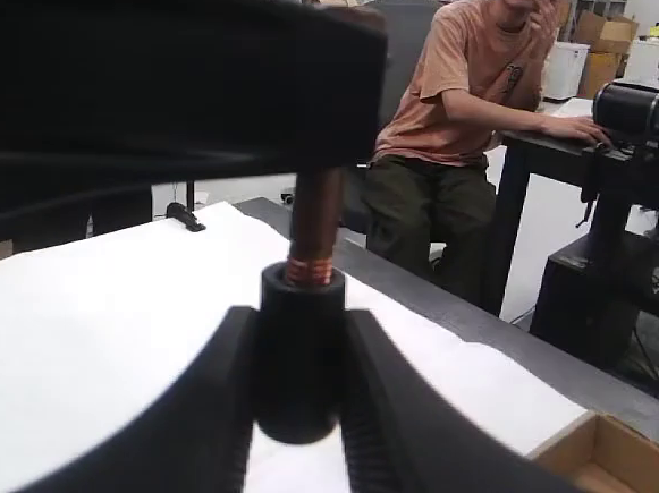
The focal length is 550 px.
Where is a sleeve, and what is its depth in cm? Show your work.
Location: (446, 45)
Opposite edges: (444, 11), (444, 90)
Size in pixels = 90 - 11 = 79 px
Physical size ≈ 21.9 cm
Distance from the camera = focal length * physical size / size in pixels = 550 * 21.9 / 79 = 152.5 cm
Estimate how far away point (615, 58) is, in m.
4.873
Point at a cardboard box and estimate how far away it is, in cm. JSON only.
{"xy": [602, 456], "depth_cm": 40.9}
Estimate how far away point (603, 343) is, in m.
1.556
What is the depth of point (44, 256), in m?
0.649
